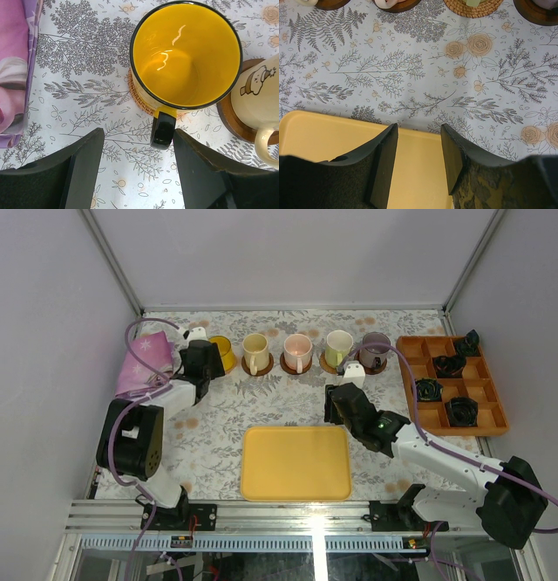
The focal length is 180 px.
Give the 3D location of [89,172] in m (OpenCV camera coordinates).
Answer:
(-0.031, 0.042, 0.112)

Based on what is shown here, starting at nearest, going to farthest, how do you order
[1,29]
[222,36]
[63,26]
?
[222,36] → [1,29] → [63,26]

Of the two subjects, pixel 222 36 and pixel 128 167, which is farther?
pixel 128 167

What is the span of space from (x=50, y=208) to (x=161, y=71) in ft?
0.611

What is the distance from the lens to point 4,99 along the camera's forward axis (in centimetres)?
19.8

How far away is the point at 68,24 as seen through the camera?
9.42 inches

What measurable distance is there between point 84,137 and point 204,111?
160mm

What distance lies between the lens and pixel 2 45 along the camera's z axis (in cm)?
20.5

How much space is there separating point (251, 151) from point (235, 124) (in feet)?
0.140

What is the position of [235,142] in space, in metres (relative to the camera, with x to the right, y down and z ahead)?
(0.120, 0.047, 0.224)

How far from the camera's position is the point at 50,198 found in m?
0.065

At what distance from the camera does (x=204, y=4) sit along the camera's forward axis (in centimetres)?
14.4

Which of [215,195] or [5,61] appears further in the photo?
[5,61]

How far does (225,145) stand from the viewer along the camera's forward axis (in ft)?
0.730

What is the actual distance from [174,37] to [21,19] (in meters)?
0.175

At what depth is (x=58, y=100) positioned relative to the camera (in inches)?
8.81

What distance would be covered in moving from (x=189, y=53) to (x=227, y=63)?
6.1cm

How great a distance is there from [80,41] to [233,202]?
0.236m

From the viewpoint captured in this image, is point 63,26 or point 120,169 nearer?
point 120,169

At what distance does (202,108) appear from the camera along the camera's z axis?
0.133 meters

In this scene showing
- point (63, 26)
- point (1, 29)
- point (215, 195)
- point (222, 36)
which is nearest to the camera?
point (215, 195)

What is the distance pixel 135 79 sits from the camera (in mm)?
140

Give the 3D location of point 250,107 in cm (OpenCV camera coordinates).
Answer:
(11.7, 0.3, 18.8)
